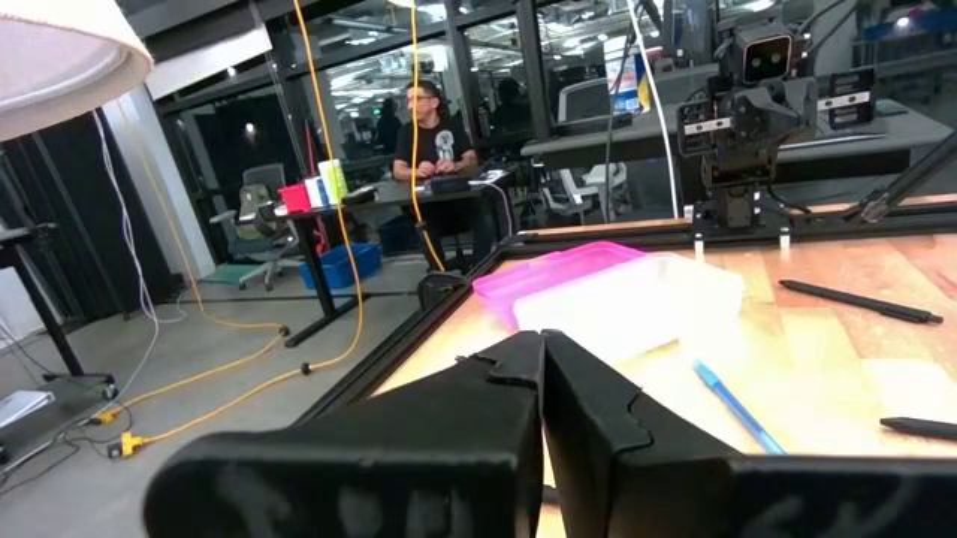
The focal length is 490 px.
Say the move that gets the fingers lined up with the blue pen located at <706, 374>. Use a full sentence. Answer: In the plane perpendicular to the gripper's axis, the tool must move to align with the blue pen located at <706, 374> by 178mm right and 165mm down.
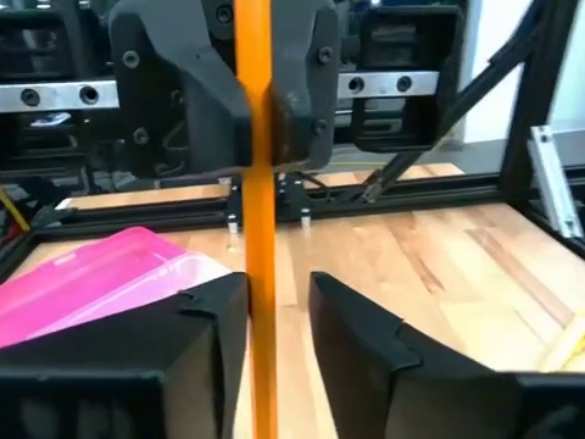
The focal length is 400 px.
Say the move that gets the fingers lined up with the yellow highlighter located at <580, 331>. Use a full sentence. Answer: In the plane perpendicular to the gripper's axis, the tool must move to align with the yellow highlighter located at <580, 331> by 283mm right and 150mm down.
